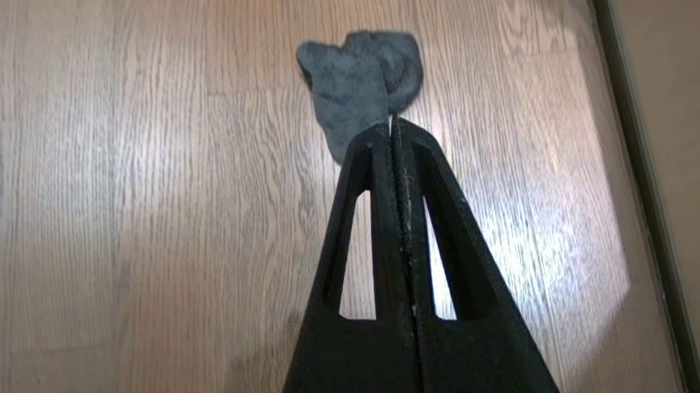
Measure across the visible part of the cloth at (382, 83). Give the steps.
True size ≈ 14.0 cm
Edges: (314, 106), (423, 70)
Apparent size = sqrt((423 - 314)^2 + (106 - 70)^2) = 115 px
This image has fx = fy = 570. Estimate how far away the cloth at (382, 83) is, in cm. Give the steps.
Depth = focal length * true size / apparent size = 570 * 14.0 / 115 = 69.4 cm
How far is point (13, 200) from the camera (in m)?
0.712
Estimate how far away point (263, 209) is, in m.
0.680
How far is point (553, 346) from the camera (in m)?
0.609
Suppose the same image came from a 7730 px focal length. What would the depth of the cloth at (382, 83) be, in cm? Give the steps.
Depth = focal length * true size / apparent size = 7730 * 14.0 / 115 = 941.0 cm
